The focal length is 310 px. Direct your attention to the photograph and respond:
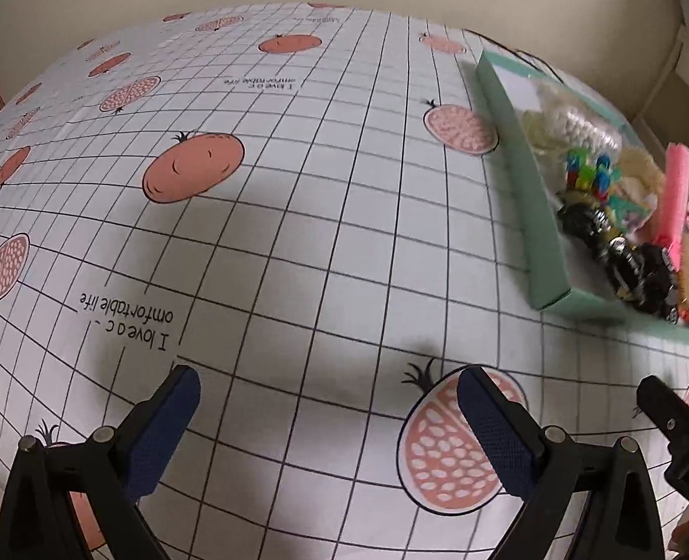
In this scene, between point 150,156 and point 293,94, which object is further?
point 293,94

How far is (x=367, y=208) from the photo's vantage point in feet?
0.54

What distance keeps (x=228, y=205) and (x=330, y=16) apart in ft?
1.25

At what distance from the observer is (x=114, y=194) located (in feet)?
0.53

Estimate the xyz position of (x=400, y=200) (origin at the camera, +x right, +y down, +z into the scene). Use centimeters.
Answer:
(3.2, -4.4, 16.9)

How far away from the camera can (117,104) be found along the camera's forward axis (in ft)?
0.70

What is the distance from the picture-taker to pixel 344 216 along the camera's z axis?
0.16m

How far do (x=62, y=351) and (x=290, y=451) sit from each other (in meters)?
0.13

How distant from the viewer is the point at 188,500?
0.304 ft

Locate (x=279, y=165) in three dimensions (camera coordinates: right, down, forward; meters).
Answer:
(-0.038, -0.069, 0.176)

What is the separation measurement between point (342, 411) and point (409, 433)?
0.03 m

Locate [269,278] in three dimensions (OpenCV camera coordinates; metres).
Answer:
(-0.034, -0.001, 0.142)

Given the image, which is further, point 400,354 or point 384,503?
point 400,354

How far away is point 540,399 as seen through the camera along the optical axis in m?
0.12

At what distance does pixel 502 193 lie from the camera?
7.14 inches

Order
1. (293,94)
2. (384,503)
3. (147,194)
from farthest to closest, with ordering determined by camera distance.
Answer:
(293,94), (147,194), (384,503)

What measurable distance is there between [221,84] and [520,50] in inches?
19.18

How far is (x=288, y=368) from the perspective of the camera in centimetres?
12.4

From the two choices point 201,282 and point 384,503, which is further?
point 201,282

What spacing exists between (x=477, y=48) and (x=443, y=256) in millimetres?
380

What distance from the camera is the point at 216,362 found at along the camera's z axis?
122 mm

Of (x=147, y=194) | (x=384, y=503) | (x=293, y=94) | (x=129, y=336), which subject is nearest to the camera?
(x=384, y=503)

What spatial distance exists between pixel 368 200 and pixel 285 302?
0.242ft
